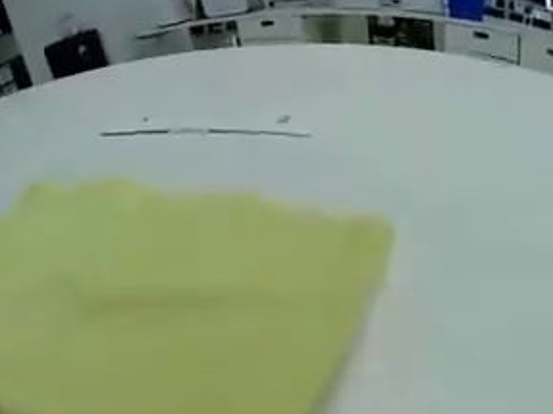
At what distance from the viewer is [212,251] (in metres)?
0.250

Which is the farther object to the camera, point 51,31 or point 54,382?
point 51,31

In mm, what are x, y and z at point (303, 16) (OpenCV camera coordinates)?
(204, -1112, 2175)

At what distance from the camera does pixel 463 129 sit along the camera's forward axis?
0.396m

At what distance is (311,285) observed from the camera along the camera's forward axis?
21.6 centimetres

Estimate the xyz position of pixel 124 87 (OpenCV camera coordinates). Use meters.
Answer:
(-0.290, -0.256, 0.762)

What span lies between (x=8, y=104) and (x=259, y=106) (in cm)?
97.7

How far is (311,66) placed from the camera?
2.168 ft

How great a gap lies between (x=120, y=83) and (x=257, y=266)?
72.9cm

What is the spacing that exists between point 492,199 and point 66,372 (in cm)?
31.3

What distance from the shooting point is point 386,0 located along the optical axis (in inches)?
80.67

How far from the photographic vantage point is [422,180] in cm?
31.3

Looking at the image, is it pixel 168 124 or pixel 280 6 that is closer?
pixel 168 124

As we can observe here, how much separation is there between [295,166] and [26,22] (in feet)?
11.221

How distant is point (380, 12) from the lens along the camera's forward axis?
201.3 centimetres

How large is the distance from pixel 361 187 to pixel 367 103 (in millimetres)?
208

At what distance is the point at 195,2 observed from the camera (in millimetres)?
2488

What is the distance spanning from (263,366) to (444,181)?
0.218 m

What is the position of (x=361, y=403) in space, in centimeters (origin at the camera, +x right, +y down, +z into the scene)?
(4.0, 8.1, 15.7)

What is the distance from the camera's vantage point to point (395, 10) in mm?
1985

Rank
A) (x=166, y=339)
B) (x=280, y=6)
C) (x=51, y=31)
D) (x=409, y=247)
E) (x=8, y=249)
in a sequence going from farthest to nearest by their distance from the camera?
(x=51, y=31)
(x=280, y=6)
(x=8, y=249)
(x=409, y=247)
(x=166, y=339)

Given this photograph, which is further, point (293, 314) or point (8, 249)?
point (8, 249)

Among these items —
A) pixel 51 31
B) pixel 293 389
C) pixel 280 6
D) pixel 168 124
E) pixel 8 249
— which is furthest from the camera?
pixel 51 31
